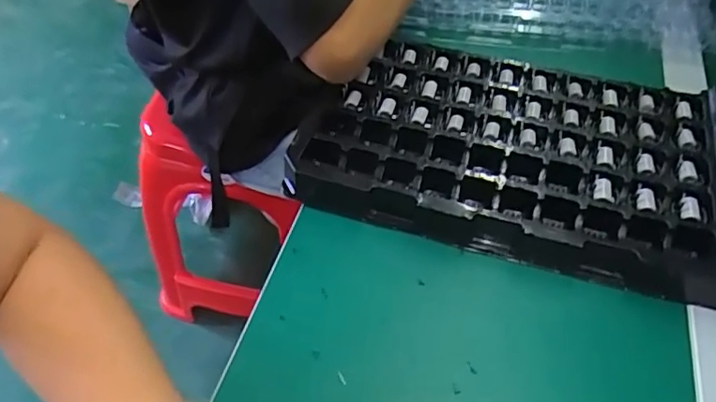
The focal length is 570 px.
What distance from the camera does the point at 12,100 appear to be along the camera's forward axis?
152.4cm

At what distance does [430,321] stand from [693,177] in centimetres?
24.5

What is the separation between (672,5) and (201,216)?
98.4cm

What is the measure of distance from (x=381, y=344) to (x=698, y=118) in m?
0.345

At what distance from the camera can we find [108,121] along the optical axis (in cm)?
148.1

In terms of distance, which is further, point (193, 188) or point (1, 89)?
point (1, 89)

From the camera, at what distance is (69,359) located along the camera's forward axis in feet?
0.946

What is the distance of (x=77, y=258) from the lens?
33.0cm

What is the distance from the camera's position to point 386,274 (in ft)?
1.410

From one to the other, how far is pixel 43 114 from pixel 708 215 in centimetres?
152.0

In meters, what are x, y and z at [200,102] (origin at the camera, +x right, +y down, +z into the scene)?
(-0.180, -0.113, 0.656)

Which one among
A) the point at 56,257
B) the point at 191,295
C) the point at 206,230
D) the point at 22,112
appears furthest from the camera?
the point at 22,112

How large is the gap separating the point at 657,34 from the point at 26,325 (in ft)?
2.010

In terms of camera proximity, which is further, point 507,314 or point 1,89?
point 1,89

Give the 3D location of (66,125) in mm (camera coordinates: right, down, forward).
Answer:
(-743, -194, 1465)

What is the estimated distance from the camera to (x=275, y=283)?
429mm

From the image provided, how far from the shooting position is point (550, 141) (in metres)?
0.484

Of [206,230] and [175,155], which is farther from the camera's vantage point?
[206,230]

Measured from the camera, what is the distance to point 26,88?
1.537 meters

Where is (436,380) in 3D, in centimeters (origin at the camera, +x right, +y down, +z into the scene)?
(5.1, 11.7, 37.9)

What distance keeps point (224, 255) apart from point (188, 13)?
2.517ft

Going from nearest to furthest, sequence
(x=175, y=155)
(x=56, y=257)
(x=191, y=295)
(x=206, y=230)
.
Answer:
1. (x=56, y=257)
2. (x=175, y=155)
3. (x=191, y=295)
4. (x=206, y=230)

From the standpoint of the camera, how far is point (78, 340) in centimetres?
29.8
